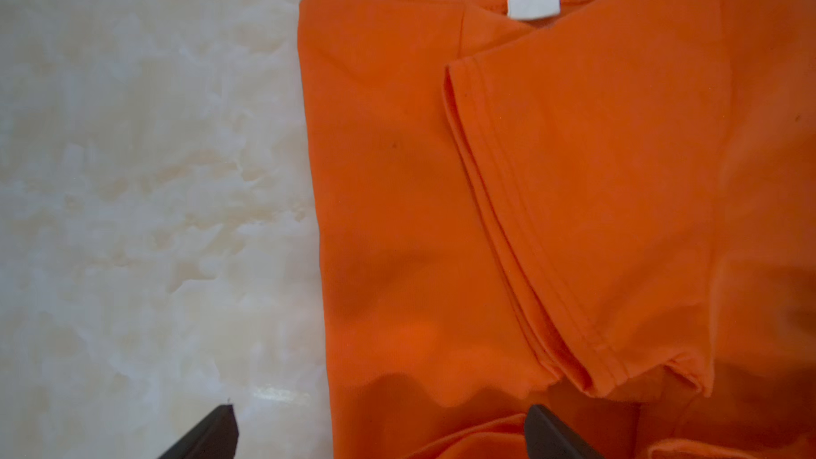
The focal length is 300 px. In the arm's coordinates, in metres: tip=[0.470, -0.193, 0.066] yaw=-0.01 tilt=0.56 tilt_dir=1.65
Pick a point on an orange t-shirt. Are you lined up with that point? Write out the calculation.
Orange t-shirt: at (563, 174)
Spot straight below the gripper: (388, 377)
Gap right in the picture: about 0.082 m
Gap up in the picture: about 0.089 m
Picture right, in the arm's axes = (cos(yaw), sin(yaw)) = (cos(-0.01), sin(-0.01)) = (1.000, -0.010)
Picture up, in the arm's axes = (-sin(yaw), cos(yaw)) = (0.010, 1.000)
Move = gap right * picture right + gap up * picture up = 0.082 * (1.000, -0.010) + 0.089 * (0.010, 1.000) = (0.083, 0.088) m
Target = tip + move = (0.470, -0.193) + (0.083, 0.088) = (0.553, -0.105) m
Length of the move = sqrt(0.083^2 + 0.088^2) = 0.121 m
Lined up (within 0.02 m)? 0.121 >= 0.02, so no
